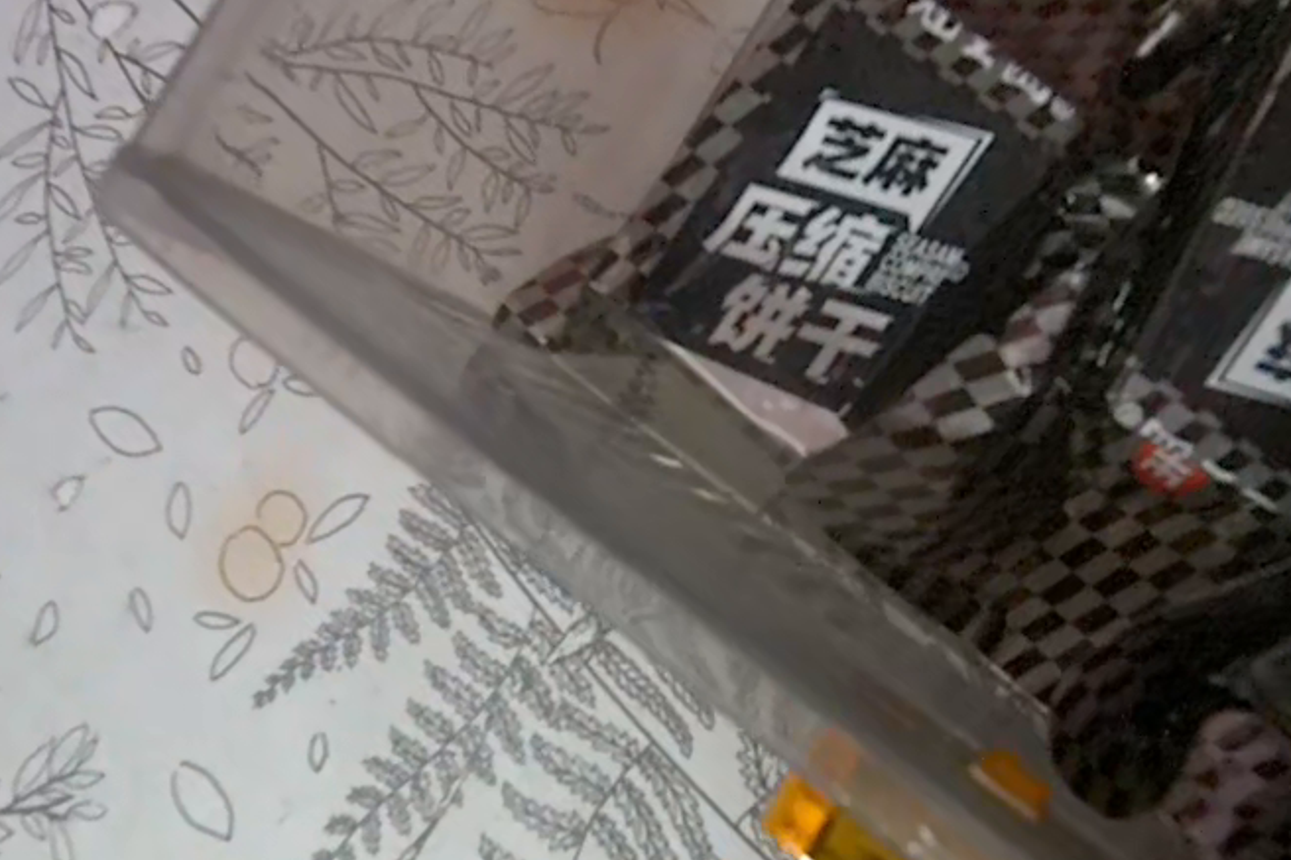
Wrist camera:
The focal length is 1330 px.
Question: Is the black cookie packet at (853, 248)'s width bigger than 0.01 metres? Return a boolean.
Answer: true

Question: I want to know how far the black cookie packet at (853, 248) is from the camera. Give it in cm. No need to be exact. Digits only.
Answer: 13

